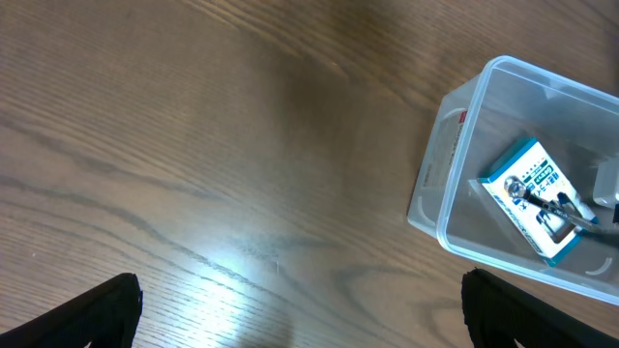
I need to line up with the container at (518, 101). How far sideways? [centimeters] Right 23.3 cm.
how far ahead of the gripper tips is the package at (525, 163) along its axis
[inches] 9.8 in.
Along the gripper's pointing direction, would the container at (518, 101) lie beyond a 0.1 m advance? Yes.
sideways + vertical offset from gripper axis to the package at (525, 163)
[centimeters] Right 24.0 cm, down 7.1 cm.
